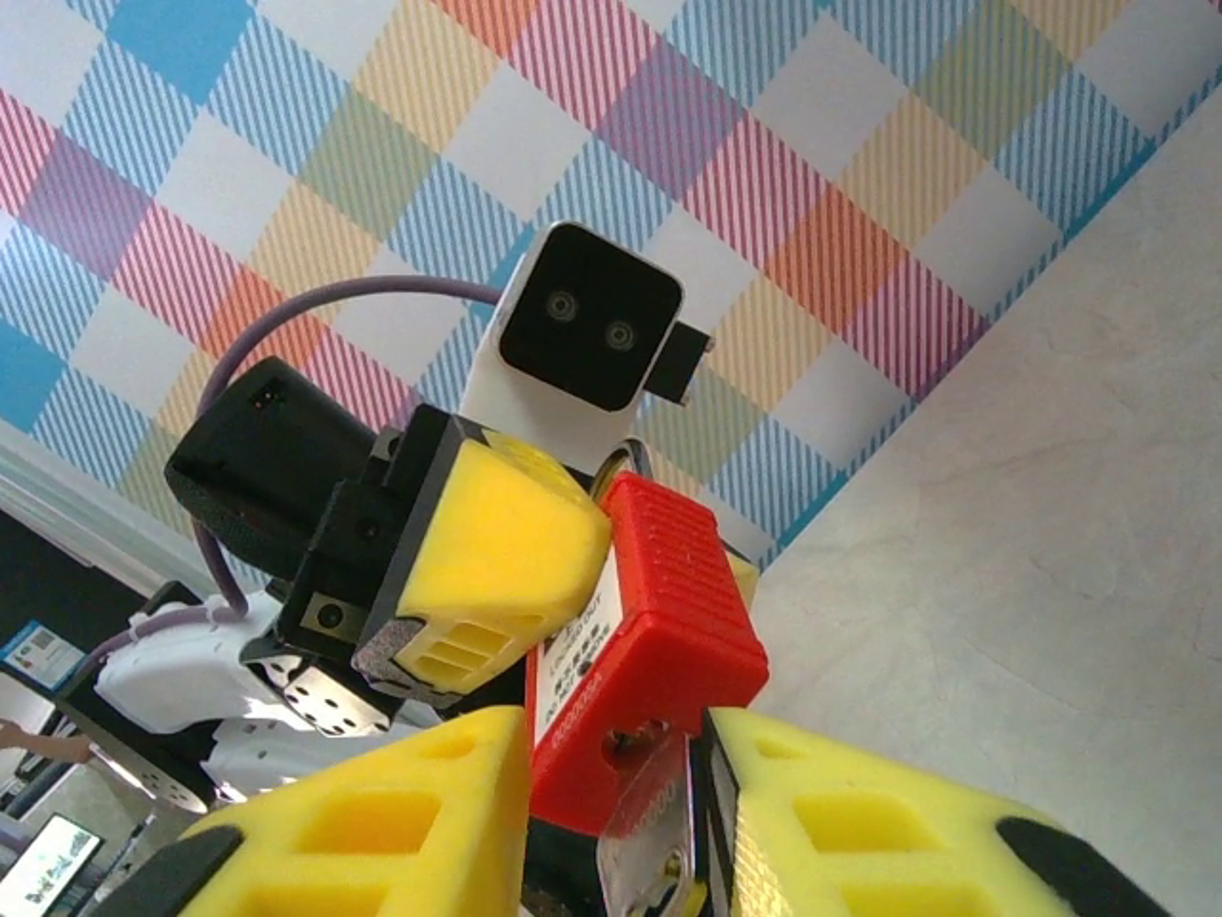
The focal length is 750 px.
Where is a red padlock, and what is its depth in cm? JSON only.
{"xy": [663, 648], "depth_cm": 9.6}
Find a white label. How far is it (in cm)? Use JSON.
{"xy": [569, 654], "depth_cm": 11.5}
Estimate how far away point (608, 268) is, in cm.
19.6
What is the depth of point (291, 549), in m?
0.244
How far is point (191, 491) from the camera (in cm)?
23.7
